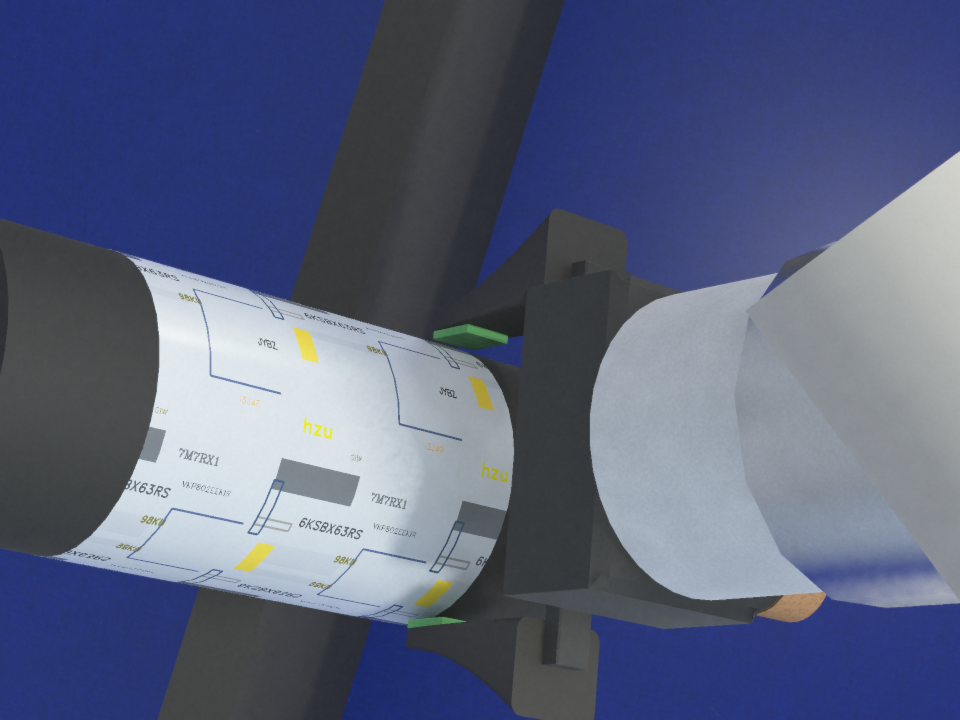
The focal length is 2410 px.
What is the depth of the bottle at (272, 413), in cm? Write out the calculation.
True size ≈ 7.4 cm
Edge pixels: (239, 593), (294, 302)
Size in pixels = sqrt((294 - 239)^2 + (593 - 302)^2) = 296 px
Distance = focal length * true size / size in pixels = 2410 * 7.4 / 296 = 60.2 cm
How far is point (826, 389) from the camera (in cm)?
47.5
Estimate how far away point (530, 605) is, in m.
0.643
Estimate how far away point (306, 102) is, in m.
1.784
